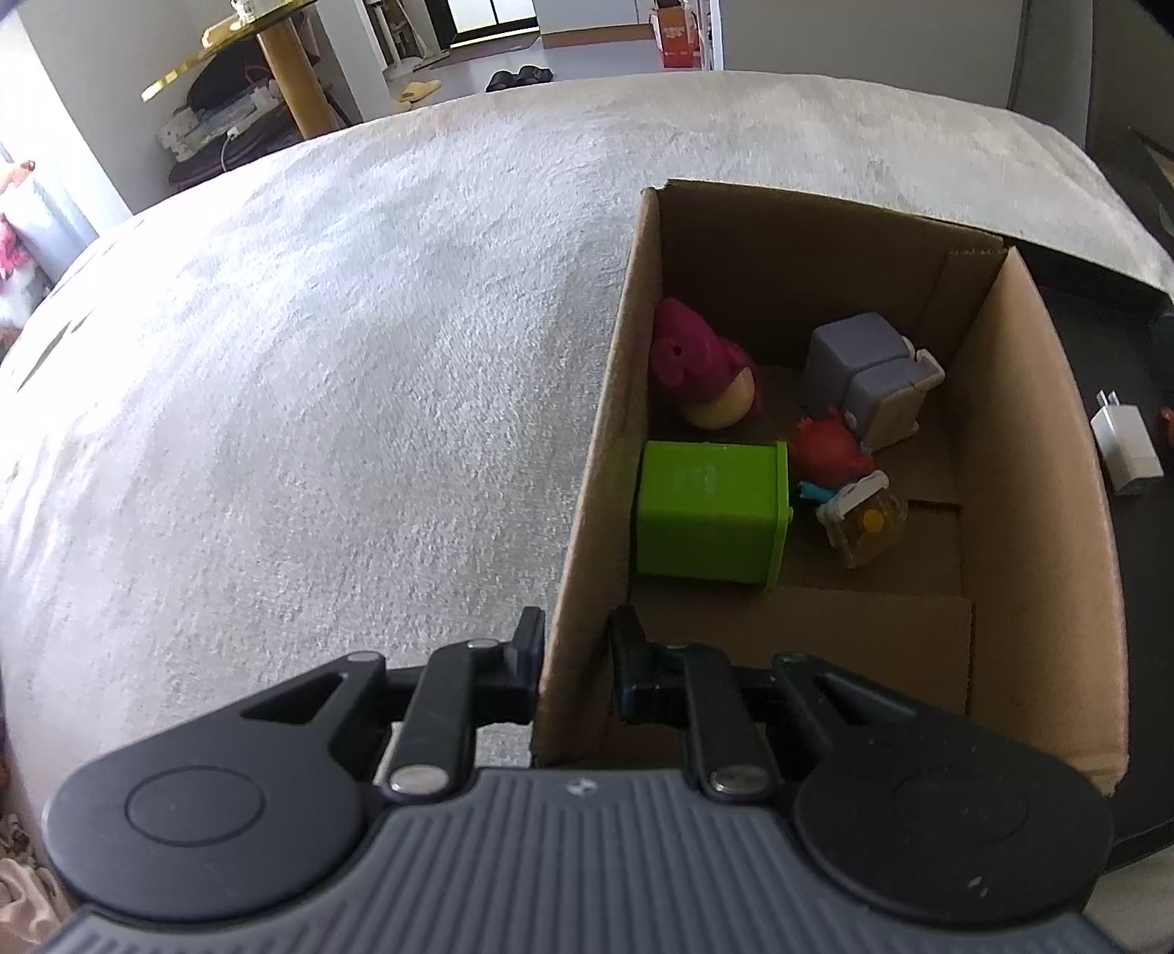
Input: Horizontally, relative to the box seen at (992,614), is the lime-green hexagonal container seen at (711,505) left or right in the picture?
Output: Left
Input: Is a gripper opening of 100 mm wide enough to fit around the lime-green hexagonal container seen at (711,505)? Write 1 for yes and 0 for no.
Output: 1
